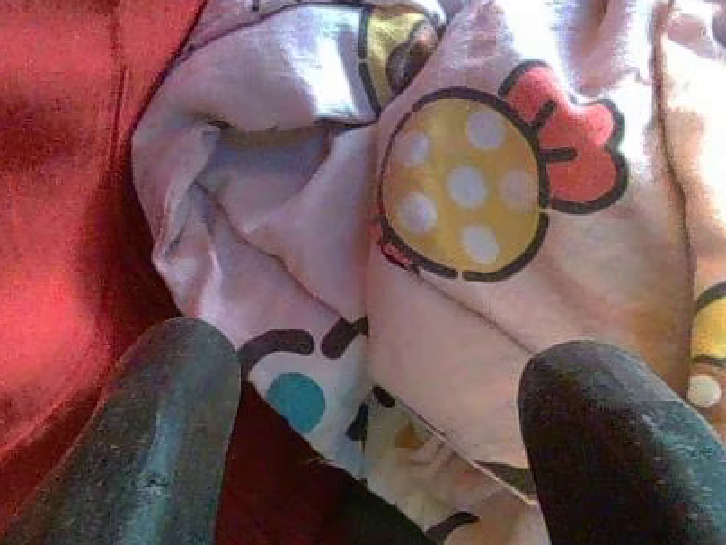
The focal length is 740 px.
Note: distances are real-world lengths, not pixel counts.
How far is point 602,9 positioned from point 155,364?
0.26 m

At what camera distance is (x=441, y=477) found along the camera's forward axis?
0.32 meters

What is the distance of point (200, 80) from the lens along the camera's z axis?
0.29m

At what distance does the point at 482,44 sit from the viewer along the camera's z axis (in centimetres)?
27.5

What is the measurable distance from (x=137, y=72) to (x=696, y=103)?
0.19 m

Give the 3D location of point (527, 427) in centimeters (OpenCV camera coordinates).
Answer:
(2.4, 2.3, 10.6)

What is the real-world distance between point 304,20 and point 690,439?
0.25 m

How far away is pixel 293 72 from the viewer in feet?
0.94

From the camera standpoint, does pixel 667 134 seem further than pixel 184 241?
No

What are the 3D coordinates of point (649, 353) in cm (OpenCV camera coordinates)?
(9.2, 2.6, 23.7)

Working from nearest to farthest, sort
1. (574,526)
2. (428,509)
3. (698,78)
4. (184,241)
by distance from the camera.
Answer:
(574,526) → (698,78) → (184,241) → (428,509)

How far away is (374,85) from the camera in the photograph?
0.30 m

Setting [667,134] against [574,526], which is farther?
[667,134]

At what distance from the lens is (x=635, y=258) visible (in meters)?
0.24

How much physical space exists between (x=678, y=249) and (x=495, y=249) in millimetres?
59

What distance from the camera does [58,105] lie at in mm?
210

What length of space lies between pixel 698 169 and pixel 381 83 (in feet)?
0.41

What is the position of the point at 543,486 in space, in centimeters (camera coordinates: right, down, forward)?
(2.5, 3.0, 9.9)

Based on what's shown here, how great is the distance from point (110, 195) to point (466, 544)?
0.21m

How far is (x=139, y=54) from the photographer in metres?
0.26

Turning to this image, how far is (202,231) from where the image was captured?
0.978ft

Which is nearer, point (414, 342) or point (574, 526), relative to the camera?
point (574, 526)

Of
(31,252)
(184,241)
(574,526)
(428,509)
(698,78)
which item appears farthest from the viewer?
(428,509)
